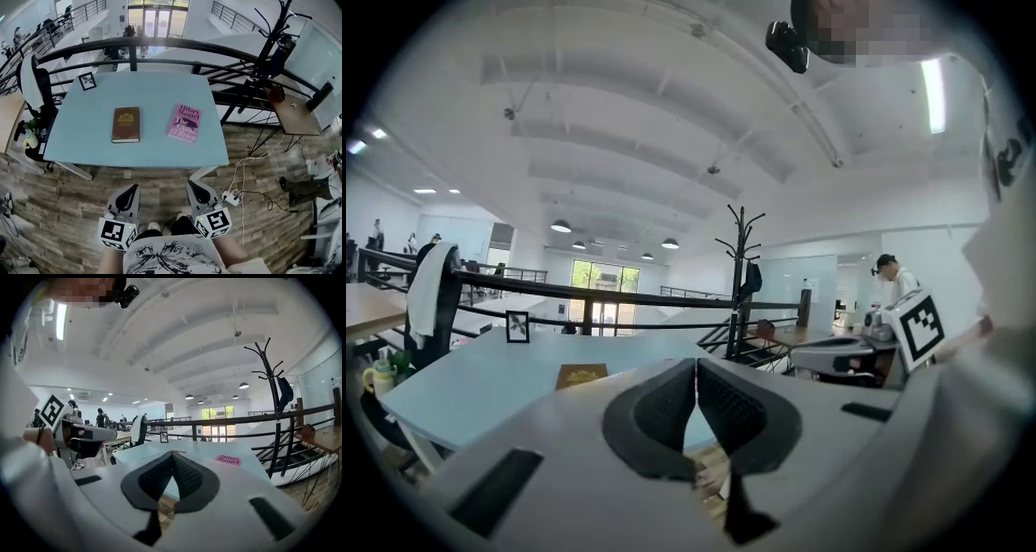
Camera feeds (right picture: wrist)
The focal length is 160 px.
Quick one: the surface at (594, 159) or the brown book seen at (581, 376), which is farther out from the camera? surface at (594, 159)
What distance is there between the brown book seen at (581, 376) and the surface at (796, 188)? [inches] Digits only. 165.1
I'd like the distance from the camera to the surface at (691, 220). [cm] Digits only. 549.7
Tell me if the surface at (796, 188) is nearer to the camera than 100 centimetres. no
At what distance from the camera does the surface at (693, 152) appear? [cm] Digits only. 281.7
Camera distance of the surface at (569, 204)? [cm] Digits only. 437.8
